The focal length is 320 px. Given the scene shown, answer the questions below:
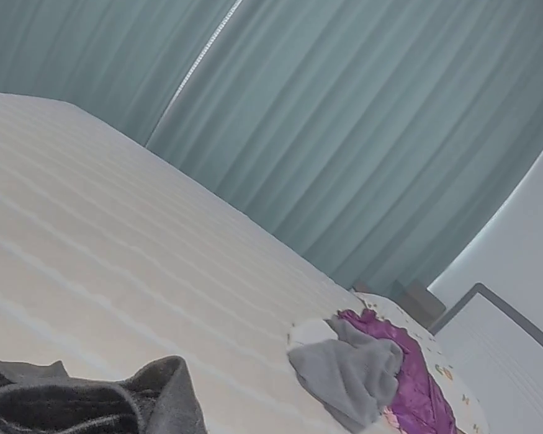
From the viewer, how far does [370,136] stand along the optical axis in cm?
164.6

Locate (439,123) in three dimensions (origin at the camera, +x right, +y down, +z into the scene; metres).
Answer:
(0.851, -0.497, 1.646)

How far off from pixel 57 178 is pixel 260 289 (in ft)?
1.439

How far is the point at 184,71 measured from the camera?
5.029ft

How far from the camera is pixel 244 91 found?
61.89 inches

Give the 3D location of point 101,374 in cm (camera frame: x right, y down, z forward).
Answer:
(-13.4, 12.4, 21.3)

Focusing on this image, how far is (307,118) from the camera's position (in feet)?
5.304

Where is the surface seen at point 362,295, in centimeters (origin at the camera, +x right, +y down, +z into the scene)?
(43.2, 34.7, 150.7)

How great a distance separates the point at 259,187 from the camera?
1.676 metres

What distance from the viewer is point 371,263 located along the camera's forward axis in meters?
1.822

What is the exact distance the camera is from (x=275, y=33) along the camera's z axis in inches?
59.89

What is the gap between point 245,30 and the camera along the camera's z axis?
1.509 metres

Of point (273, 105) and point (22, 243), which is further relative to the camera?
point (273, 105)

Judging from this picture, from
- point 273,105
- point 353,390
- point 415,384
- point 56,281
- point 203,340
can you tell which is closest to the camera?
point 56,281

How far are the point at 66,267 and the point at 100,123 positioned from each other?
1148 mm

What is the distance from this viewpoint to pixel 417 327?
4.214 ft

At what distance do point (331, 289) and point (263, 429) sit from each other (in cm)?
96.0

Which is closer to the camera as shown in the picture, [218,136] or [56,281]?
[56,281]

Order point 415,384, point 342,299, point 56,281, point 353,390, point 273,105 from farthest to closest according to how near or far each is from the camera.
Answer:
point 273,105, point 342,299, point 415,384, point 353,390, point 56,281

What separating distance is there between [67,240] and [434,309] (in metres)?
1.727

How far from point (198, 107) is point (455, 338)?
1.597m

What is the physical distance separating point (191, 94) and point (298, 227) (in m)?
0.846
